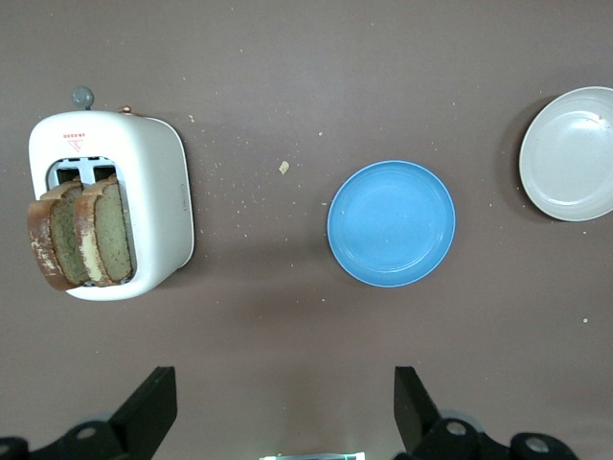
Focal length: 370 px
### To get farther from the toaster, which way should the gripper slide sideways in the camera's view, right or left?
right

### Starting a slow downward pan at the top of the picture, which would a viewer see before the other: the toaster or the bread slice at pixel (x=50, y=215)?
the toaster

